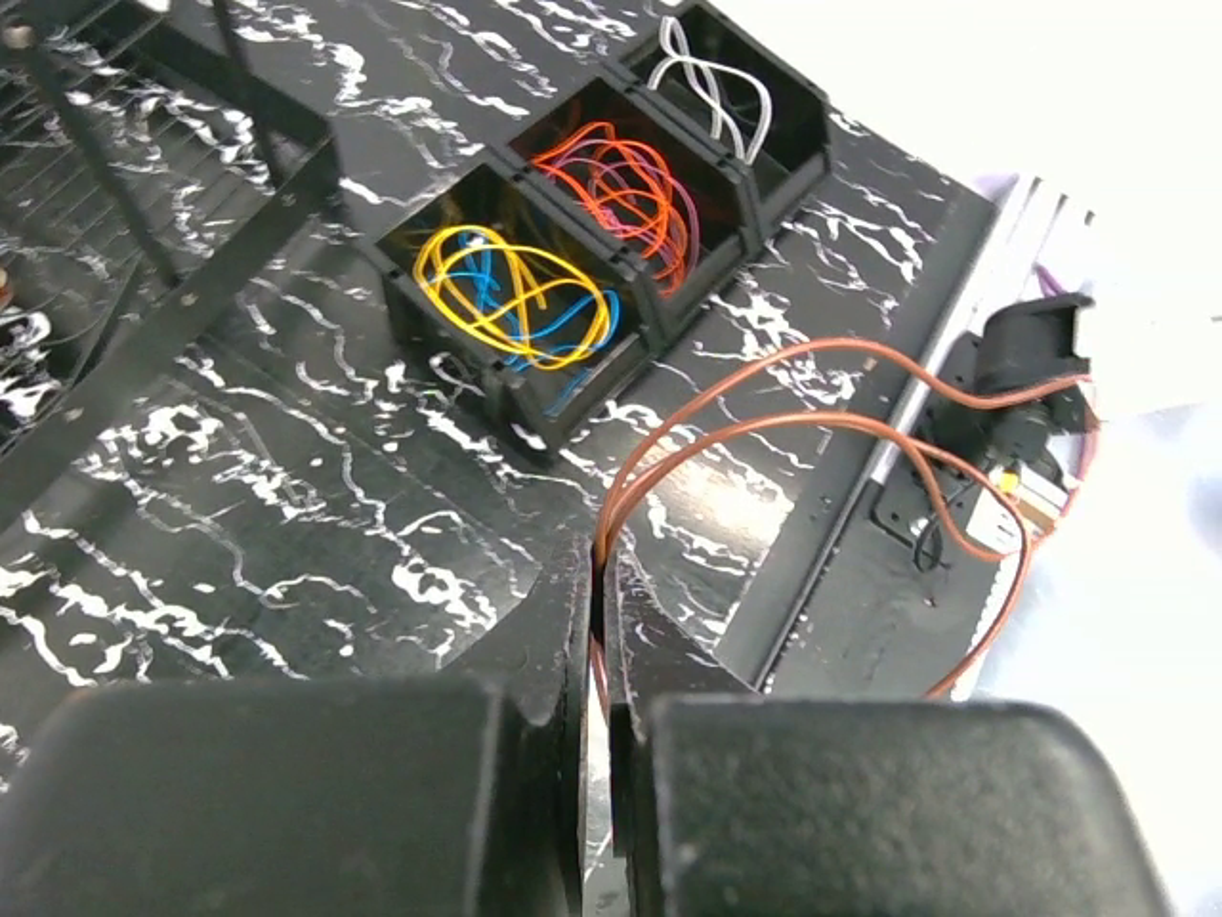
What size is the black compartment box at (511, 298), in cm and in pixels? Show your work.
True size ≈ 17.8 cm
Edges: (417, 212), (615, 392)
Size in pixels = √((615 - 417)² + (392 - 212)²) = 268 px
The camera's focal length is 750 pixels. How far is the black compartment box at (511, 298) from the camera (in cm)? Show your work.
Distance = focal length × true size / size in pixels = 750 × 17.8 / 268 = 49.8 cm
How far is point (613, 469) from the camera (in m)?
0.530
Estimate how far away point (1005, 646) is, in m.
0.539
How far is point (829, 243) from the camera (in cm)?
63.5
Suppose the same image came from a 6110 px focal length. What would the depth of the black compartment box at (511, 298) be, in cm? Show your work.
Distance = focal length × true size / size in pixels = 6110 × 17.8 / 268 = 405.8 cm
